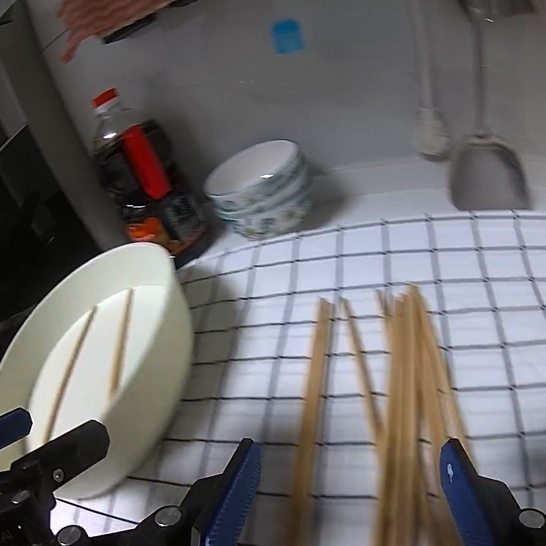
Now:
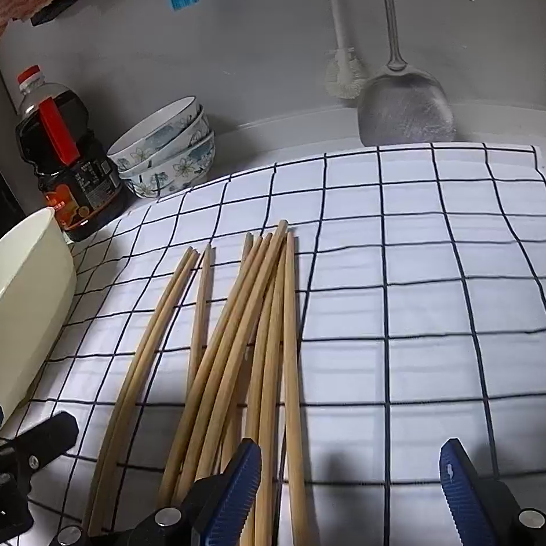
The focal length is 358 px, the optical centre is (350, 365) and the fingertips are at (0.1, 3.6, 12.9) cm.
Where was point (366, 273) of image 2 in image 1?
[485, 334]
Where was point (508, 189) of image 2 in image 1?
out of view
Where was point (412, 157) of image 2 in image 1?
[501, 225]
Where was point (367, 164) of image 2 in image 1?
[466, 229]
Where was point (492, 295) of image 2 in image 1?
out of view
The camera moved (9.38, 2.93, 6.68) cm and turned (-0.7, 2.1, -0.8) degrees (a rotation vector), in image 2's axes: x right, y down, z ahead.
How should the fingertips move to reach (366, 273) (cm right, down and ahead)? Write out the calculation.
Same point in image 1: (485, 334)
Lens distortion: too large to triangulate
Depth by eye ≈ 21.9 cm
Right of the camera ≈ 1.0 cm
Down from the camera ≈ -5.8 cm
From the fingertips = (right, down, depth) - fingertips = (1.0, -5.8, 21.9) - (0.1, 3.6, 12.9) = (0.9, -9.4, 9.0) cm
Between the fingers? no
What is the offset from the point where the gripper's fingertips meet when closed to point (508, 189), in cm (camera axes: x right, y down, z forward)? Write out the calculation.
Same point in image 1: out of view, so can't triangulate
Depth by eye ≈ 24.5 cm
Right of the camera ≈ 12.9 cm
Down from the camera ≈ -14.4 cm
From the fingertips = (right, down, depth) - fingertips = (12.9, -14.4, 24.5) - (0.1, 3.6, 12.9) = (12.8, -18.0, 11.6) cm
Between the fingers? no
